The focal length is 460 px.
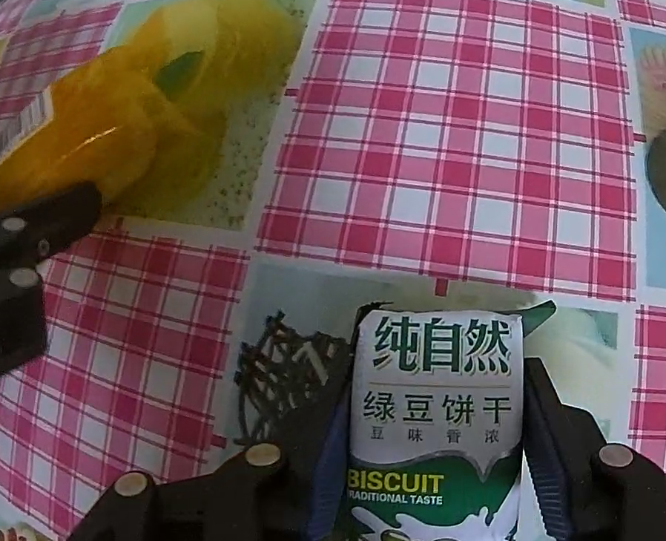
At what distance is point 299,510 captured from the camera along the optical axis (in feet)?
0.236

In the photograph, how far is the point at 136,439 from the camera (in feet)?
0.454

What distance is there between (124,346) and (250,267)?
5.6 centimetres

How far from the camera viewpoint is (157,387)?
0.143 metres

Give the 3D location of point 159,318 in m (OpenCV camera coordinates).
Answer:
(-0.061, 0.017, 0.150)

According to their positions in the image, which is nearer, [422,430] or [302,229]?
[422,430]

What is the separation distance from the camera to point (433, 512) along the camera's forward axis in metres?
0.089

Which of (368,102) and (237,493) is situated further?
(368,102)

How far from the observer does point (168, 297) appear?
0.496 feet

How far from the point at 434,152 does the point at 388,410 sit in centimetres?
8.6

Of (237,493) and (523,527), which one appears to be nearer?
(237,493)

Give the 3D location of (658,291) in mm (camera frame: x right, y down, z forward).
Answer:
(101, 8, 117)

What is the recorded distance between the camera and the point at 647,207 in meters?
0.124

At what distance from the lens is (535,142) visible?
0.453 ft

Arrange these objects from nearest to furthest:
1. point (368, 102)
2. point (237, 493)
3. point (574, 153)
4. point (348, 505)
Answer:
point (237, 493) → point (348, 505) → point (574, 153) → point (368, 102)

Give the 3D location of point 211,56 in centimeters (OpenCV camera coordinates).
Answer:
(-5.6, -8.9, 17.7)

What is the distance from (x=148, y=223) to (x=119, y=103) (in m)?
0.045

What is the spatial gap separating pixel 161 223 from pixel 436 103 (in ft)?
0.355

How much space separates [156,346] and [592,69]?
0.616ft

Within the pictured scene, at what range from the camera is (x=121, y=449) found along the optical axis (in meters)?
0.138

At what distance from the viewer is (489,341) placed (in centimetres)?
10.1

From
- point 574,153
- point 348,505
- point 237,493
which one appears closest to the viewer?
point 237,493

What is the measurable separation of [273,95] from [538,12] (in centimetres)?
11.2
